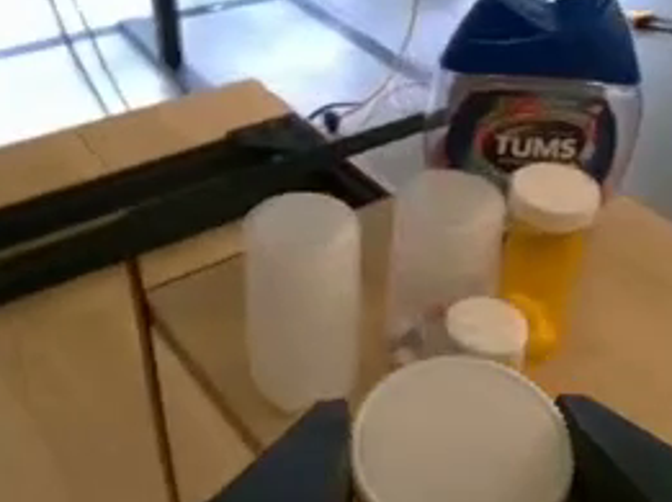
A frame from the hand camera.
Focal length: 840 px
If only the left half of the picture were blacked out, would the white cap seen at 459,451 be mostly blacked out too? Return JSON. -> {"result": "no"}
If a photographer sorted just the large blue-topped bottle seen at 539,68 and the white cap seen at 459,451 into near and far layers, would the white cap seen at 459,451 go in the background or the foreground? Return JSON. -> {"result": "the foreground"}
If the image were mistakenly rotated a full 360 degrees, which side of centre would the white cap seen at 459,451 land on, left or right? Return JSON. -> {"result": "right"}
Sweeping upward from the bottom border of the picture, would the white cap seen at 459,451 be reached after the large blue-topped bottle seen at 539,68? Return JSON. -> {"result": "no"}
